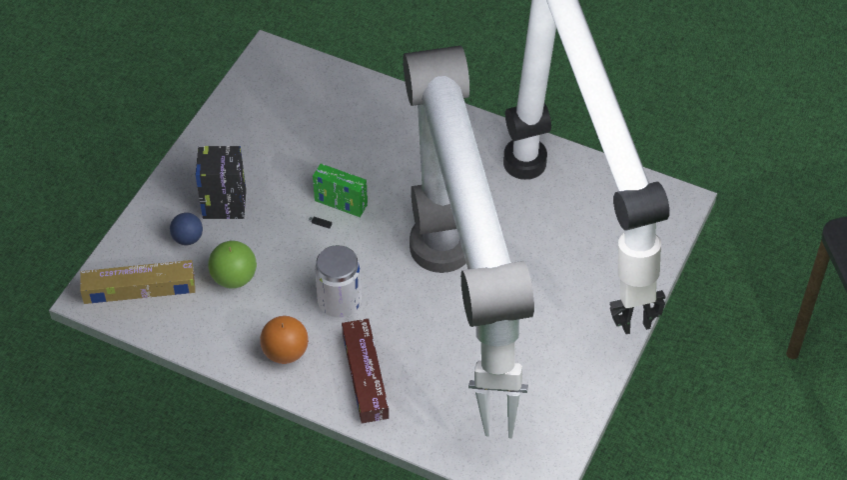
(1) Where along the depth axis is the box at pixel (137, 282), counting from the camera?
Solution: 282cm.
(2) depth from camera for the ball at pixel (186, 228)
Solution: 287cm.
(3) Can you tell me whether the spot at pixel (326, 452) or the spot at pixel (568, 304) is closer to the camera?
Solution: The spot at pixel (568, 304).
